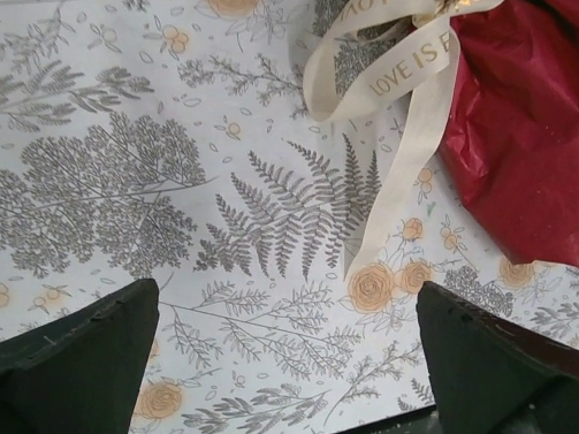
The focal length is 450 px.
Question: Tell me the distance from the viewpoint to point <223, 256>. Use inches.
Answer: About 12in

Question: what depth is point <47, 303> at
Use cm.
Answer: About 28cm

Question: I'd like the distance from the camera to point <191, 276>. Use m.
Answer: About 0.31m

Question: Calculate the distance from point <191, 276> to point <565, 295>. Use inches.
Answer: About 14in

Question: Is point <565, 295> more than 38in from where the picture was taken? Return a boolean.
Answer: False

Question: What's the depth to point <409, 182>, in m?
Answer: About 0.30m

